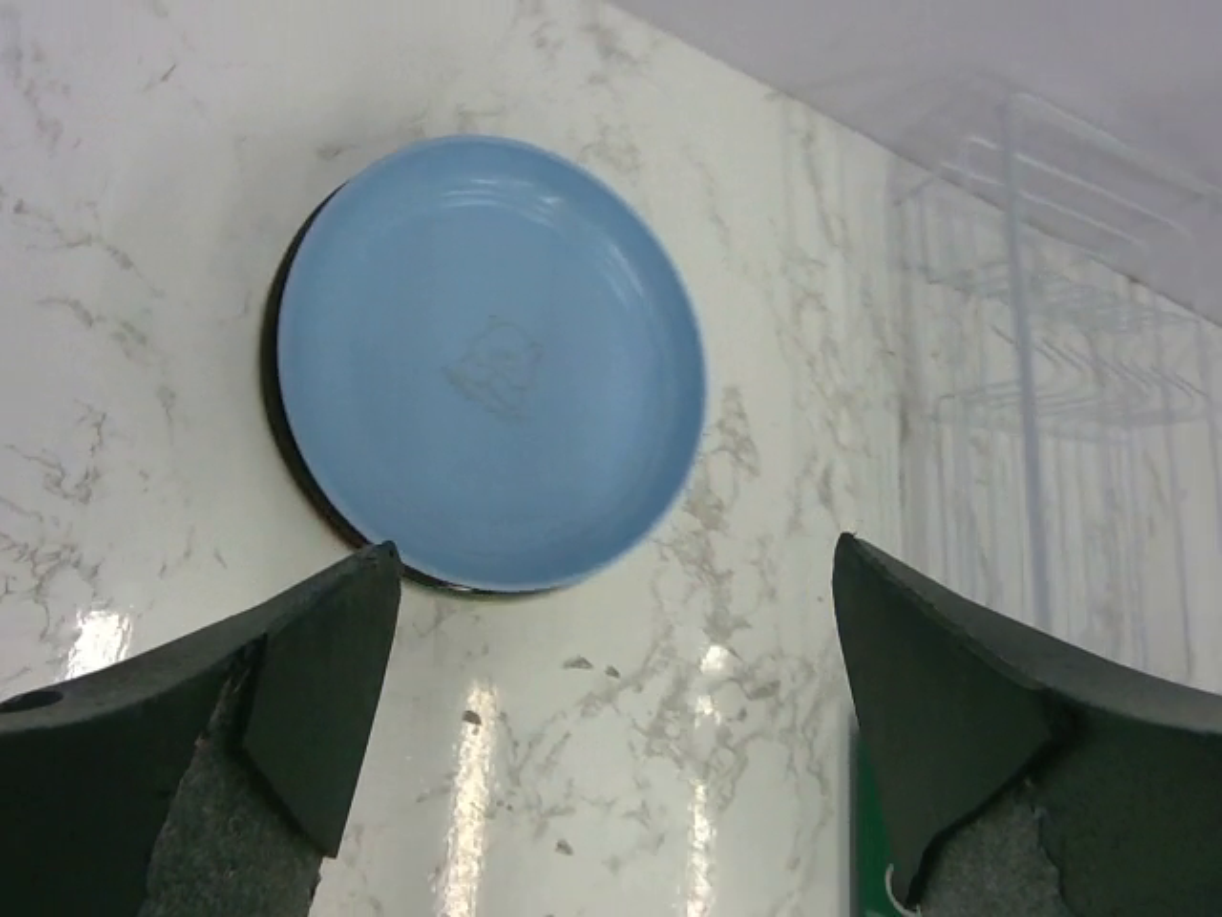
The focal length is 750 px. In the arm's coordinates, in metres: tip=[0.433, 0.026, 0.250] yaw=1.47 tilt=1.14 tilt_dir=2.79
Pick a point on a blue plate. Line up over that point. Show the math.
Blue plate: at (489, 362)
Spot straight below the gripper: (388, 586)
Offset right in the picture ≈ 0.032 m
Offset up in the picture ≈ 0.102 m
Picture right, in the arm's axes = (cos(yaw), sin(yaw)) = (cos(1.47), sin(1.47)) = (0.101, 0.995)
Picture up, in the arm's axes = (-sin(yaw), cos(yaw)) = (-0.995, 0.101)
Move = offset right × picture right + offset up × picture up = 0.032 × (0.101, 0.995) + 0.102 × (-0.995, 0.101) = (-0.098, 0.042) m
New position = tip + move = (0.433, 0.026) + (-0.098, 0.042) = (0.335, 0.068) m
Length of the move = √((-0.098)² + 0.042²) = 0.107 m
Lined up already (within 0.02 m)? 0.107 ≥ 0.02, so no
